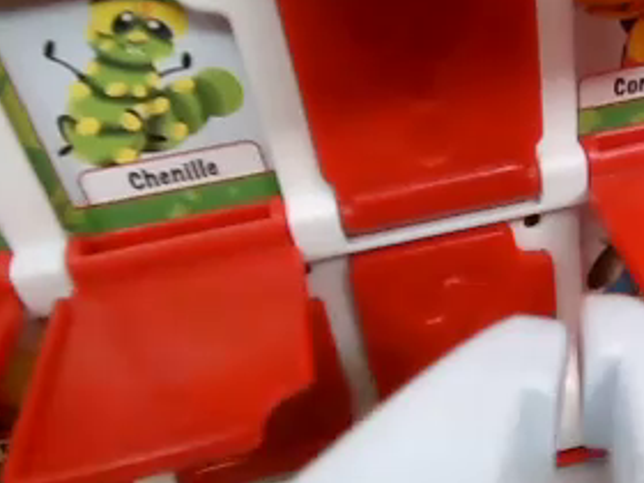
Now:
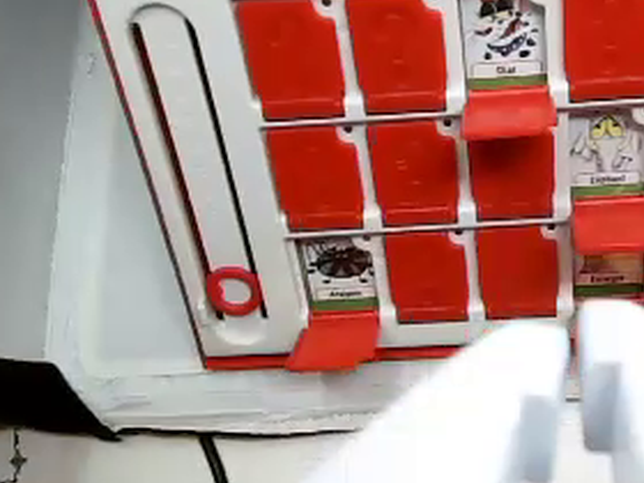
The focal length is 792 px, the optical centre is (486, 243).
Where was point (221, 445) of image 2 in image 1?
out of view
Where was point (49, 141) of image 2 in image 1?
out of view
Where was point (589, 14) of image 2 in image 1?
out of view
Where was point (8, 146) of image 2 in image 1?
out of view
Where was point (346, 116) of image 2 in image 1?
out of view
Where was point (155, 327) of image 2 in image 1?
out of view
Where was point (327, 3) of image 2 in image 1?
out of view
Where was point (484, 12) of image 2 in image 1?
out of view
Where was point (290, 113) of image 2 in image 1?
out of view
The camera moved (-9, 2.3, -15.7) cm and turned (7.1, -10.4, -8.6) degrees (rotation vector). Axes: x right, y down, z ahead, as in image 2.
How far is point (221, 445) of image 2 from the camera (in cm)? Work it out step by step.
Same point in image 1: out of view, so can't triangulate
Depth ≈ 30.0 cm
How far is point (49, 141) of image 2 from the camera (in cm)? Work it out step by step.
Same point in image 1: out of view, so can't triangulate
Depth ≈ 31.5 cm
